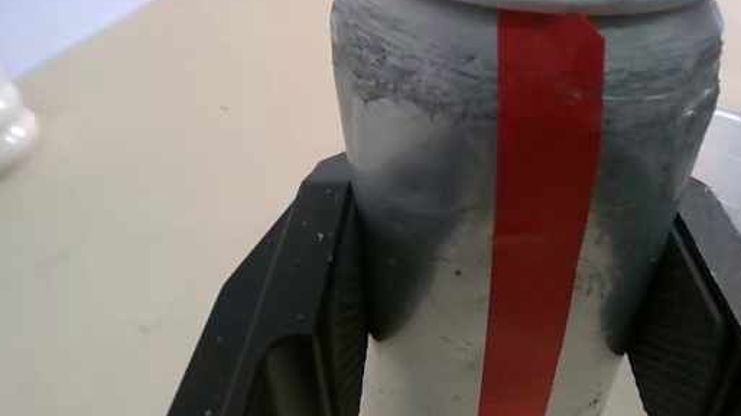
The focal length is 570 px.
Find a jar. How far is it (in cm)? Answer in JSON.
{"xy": [526, 19], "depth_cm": 5.3}
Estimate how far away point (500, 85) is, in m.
0.054
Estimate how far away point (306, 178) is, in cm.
7.8
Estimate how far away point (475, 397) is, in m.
0.076
